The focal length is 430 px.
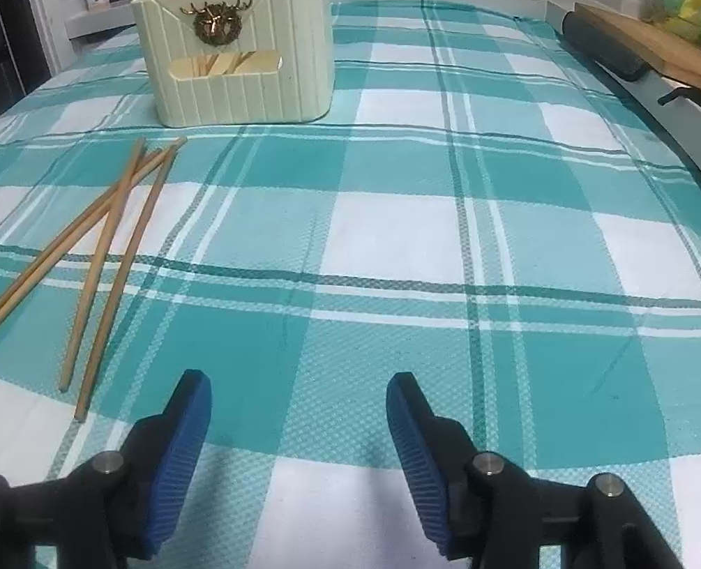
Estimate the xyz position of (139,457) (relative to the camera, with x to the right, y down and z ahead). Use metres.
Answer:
(-0.043, 0.037, 0.077)

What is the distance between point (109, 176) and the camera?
295 mm

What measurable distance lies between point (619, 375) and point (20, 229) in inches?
15.59

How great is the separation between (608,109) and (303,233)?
391 mm

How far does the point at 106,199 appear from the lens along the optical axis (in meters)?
0.272

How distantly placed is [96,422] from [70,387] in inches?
1.03

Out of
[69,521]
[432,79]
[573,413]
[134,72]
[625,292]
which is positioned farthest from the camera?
[134,72]

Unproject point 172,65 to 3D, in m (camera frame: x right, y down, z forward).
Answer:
(-0.143, -0.181, 0.299)

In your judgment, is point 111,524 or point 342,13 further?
point 342,13

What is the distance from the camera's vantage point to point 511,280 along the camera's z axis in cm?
22.0

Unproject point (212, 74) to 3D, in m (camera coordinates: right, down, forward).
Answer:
(-0.109, -0.172, 0.307)

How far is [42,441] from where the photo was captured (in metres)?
0.147

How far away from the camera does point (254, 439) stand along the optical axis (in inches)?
6.29

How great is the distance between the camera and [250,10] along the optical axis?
10.47 inches

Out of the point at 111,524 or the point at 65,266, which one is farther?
the point at 65,266

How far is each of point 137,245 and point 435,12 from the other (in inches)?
26.65

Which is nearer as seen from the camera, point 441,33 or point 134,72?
point 134,72

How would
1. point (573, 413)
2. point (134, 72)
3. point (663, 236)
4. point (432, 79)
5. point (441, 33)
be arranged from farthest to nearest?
point (441, 33) → point (134, 72) → point (432, 79) → point (663, 236) → point (573, 413)

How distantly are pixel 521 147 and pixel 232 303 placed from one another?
0.837 ft

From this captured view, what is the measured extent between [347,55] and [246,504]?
48.8 cm

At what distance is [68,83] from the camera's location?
1.586ft

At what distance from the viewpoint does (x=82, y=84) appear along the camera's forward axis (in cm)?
46.6

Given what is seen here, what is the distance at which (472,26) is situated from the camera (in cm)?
59.0
